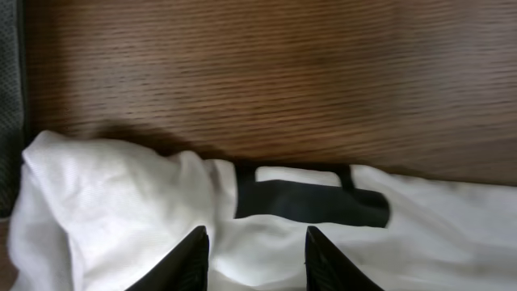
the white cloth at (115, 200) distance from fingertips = 6.1 centimeters.
